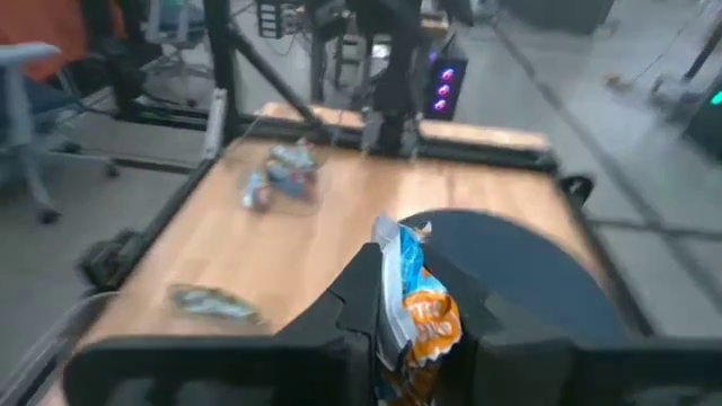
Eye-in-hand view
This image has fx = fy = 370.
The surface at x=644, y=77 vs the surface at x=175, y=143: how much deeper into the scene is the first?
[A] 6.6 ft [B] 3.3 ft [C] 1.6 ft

A

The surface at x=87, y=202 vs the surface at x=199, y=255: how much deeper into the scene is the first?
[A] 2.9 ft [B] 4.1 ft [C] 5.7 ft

B

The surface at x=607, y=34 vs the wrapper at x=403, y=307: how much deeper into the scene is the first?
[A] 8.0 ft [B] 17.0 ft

B

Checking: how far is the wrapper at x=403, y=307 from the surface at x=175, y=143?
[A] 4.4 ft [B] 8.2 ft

B

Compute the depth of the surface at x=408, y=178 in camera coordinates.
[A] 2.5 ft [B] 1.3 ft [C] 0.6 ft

A

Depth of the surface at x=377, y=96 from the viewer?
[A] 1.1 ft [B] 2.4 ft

B

